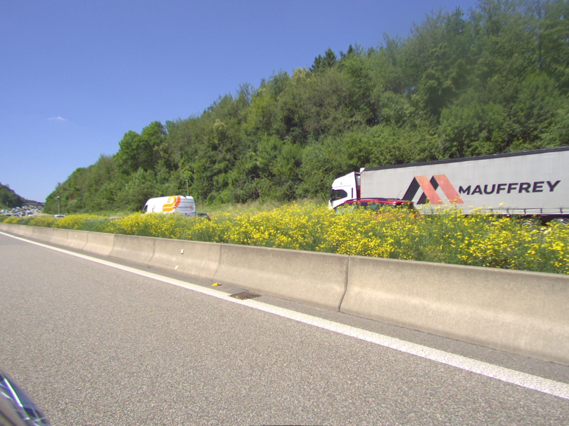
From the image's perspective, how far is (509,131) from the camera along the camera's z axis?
94.5ft

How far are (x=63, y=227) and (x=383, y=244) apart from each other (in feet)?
63.3

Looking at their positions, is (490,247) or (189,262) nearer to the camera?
(490,247)

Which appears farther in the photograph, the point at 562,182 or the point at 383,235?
the point at 562,182

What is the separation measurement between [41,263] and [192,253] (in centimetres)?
633

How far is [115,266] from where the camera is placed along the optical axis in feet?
34.5

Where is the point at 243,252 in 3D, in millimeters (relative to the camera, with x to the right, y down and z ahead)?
(-852, 801, 7327)

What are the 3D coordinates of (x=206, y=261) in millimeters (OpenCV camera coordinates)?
(-1827, 1100, 8338)

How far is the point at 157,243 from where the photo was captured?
34.0ft

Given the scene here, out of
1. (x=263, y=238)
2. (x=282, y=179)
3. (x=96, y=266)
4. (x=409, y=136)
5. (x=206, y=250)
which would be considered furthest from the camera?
(x=282, y=179)

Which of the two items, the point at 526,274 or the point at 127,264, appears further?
the point at 127,264

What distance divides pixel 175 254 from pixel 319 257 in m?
5.03

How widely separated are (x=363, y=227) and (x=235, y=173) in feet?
167

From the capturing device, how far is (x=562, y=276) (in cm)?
350

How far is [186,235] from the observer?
33.9 ft

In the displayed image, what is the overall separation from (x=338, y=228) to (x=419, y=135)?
30.5m

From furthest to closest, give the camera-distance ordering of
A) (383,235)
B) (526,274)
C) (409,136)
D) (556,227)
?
(409,136) → (383,235) → (556,227) → (526,274)

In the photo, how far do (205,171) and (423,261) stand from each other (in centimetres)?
6308

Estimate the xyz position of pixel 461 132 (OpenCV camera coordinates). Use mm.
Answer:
(15340, -6774, 30381)

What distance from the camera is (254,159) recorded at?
173 ft

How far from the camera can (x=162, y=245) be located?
10081mm

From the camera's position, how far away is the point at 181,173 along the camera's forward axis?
7627 centimetres

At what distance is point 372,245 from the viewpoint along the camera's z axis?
223 inches
